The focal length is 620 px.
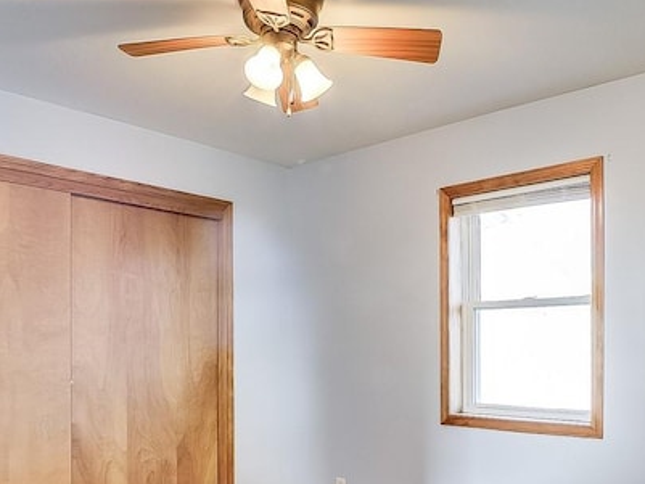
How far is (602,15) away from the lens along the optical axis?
7.43 feet

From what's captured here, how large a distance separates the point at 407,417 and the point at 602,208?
1549mm

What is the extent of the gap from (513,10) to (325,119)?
1.35 metres

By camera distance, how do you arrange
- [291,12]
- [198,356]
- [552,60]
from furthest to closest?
[198,356], [552,60], [291,12]

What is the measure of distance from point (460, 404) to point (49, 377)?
2.11m

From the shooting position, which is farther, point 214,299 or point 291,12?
point 214,299

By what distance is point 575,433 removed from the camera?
2.78 meters

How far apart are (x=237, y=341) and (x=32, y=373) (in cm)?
120

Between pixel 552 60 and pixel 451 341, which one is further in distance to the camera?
pixel 451 341

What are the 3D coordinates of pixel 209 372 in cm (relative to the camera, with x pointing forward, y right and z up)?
(379, -68, -79)

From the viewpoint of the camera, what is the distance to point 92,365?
3.28 m

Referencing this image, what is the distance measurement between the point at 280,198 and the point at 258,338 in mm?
971

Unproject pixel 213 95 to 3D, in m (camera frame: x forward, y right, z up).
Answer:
(3.08, -0.52, 0.70)

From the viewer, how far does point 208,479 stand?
3.71 meters

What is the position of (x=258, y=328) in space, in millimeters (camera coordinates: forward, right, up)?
(4017, -410, -560)

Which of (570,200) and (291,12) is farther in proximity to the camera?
(570,200)

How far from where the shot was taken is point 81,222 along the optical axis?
3313mm

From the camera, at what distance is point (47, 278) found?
3.15 meters

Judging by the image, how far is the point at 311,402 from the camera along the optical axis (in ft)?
13.1

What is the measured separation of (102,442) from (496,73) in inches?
105

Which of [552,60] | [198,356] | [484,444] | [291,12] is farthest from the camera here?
[198,356]

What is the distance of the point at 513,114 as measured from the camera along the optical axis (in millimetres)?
3190

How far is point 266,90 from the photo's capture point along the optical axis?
2303 mm
